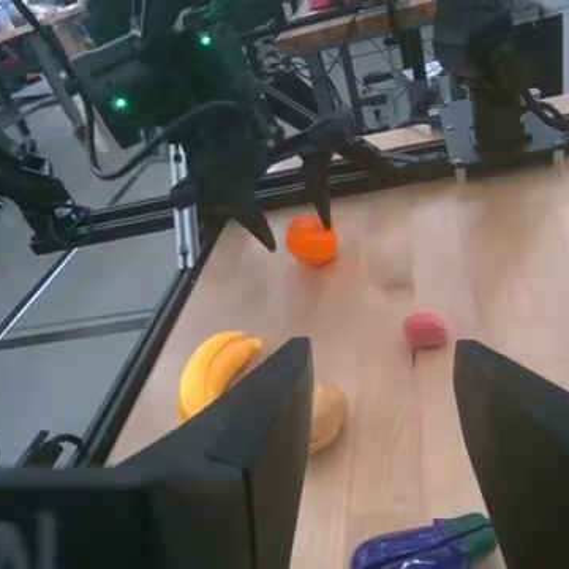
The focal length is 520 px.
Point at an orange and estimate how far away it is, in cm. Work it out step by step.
Pixel: (308, 237)
Edge pixels: (311, 215), (311, 266)
Apparent size = 266 − 215 = 51 px
True size ≈ 5.3 cm
Depth = focal length × true size ÷ apparent size = 520 × 5.3 ÷ 51 = 54.0 cm
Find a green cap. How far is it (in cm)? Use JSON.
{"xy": [478, 544], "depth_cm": 25.0}
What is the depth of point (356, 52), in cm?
317.1
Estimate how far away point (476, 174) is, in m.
0.59
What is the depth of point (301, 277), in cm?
51.8
